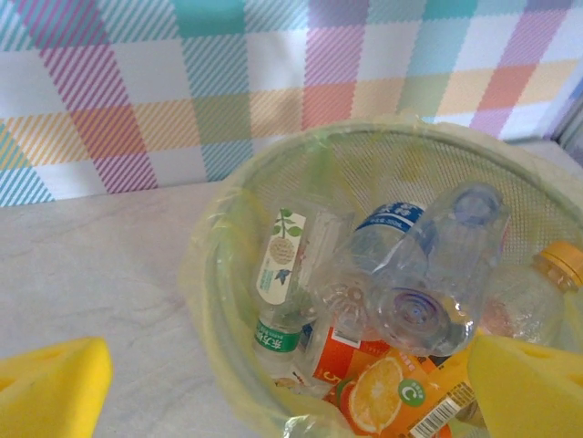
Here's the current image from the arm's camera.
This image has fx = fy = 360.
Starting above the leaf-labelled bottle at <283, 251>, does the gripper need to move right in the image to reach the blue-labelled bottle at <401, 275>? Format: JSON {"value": "yes"}
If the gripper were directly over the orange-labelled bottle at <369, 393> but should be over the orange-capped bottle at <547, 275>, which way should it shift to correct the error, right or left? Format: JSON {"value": "right"}
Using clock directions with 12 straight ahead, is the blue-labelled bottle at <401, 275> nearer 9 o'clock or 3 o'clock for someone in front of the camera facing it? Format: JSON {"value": "9 o'clock"}
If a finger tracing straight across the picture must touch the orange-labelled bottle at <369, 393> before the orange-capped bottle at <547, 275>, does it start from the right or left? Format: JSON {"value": "left"}
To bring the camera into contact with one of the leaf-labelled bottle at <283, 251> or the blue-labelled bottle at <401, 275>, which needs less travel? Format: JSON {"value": "the blue-labelled bottle"}
